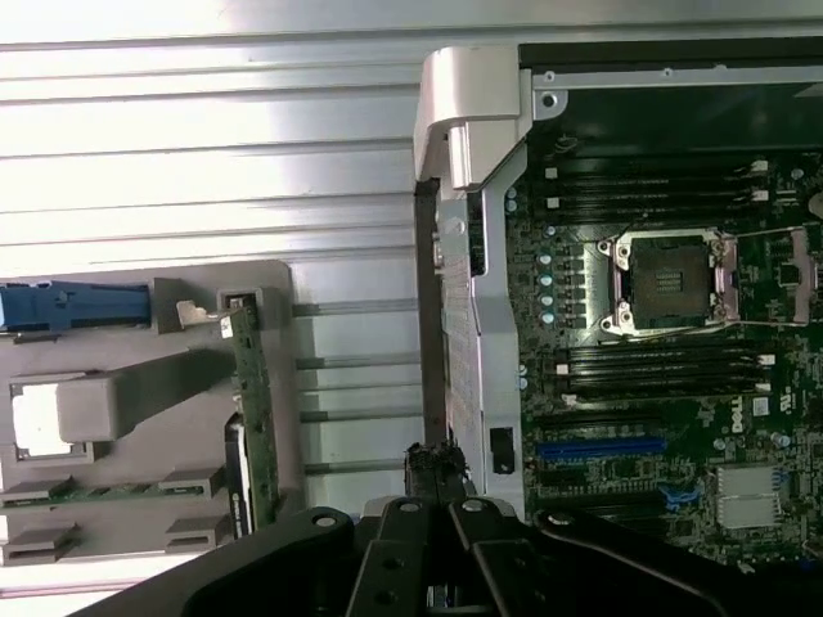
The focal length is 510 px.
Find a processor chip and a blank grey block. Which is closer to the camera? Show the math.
Processor chip: pixel (670, 283), depth ≈ 36.2 cm
Blank grey block: pixel (100, 408), depth ≈ 22.8 cm
Depths: 22.8 < 36.2
Closer: blank grey block
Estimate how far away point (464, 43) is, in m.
0.367
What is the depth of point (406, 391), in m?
0.378
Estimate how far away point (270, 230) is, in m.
0.371
